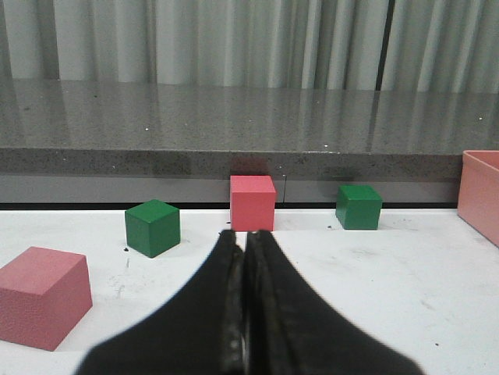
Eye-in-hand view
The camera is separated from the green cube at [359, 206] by 536 millimetres.
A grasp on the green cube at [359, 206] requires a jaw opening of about 62 millimetres.
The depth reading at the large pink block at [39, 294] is 309 millimetres.
